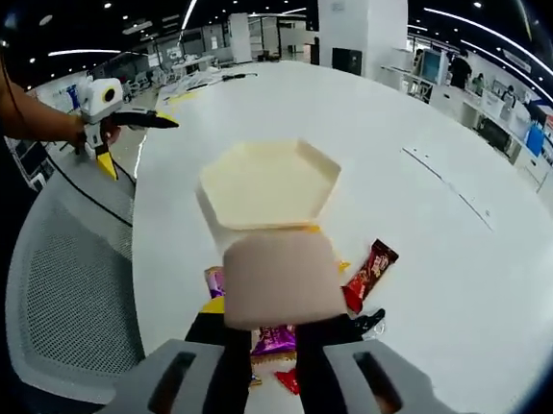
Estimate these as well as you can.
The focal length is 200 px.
which farther the spot at column 164, row 285 vs the spot at column 128, row 63:
The spot at column 128, row 63.
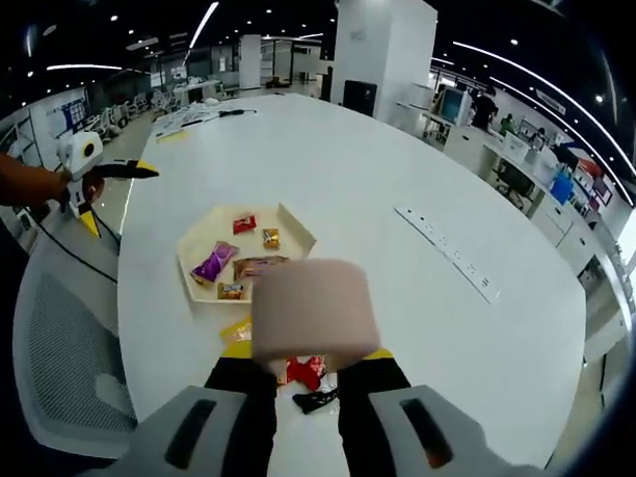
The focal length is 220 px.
which farther the white power strip located at column 447, row 253 vs the loose snacks located at column 307, row 370:
The white power strip.
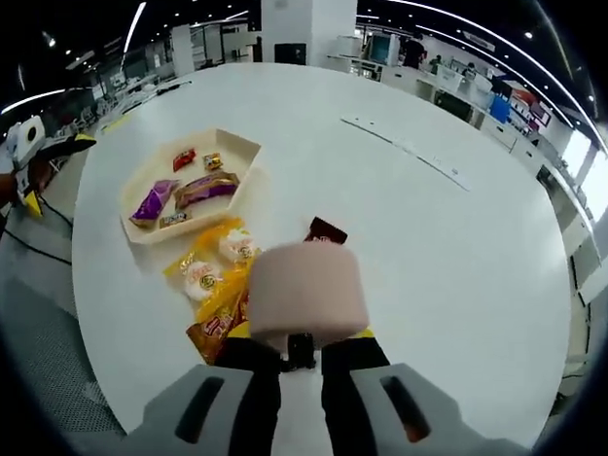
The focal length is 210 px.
which farther the thin white strip located at column 408, row 154 vs the dark brown packet located at column 326, row 229:
The thin white strip.
